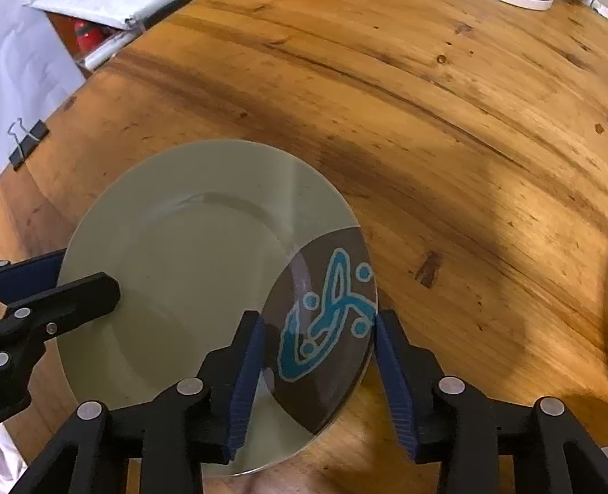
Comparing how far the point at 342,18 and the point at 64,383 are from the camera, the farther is the point at 342,18.
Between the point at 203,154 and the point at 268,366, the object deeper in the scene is the point at 203,154.
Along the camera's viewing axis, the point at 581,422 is 119 millimetres out.
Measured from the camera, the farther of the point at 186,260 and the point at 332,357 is the point at 186,260.
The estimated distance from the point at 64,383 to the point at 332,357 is 160 millimetres.
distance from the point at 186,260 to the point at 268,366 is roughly 61 millimetres
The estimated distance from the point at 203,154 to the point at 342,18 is 196 millimetres.
